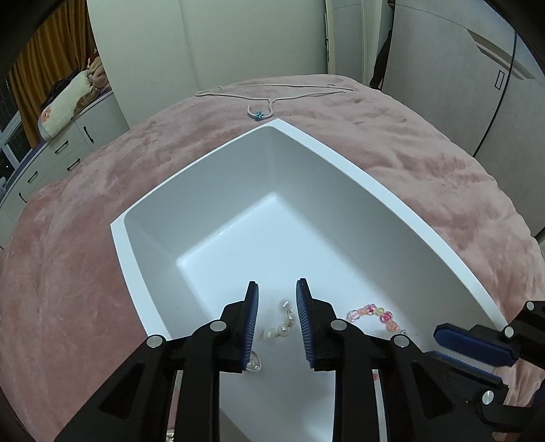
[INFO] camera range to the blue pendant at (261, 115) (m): 0.32
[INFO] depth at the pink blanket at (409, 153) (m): 0.28
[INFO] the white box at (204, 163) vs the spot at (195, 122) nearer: white box at (204, 163)
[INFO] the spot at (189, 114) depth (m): 0.36
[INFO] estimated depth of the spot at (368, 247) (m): 0.17
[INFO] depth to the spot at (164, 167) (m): 0.28
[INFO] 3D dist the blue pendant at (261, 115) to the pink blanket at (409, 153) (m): 0.26
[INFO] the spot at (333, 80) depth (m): 0.44
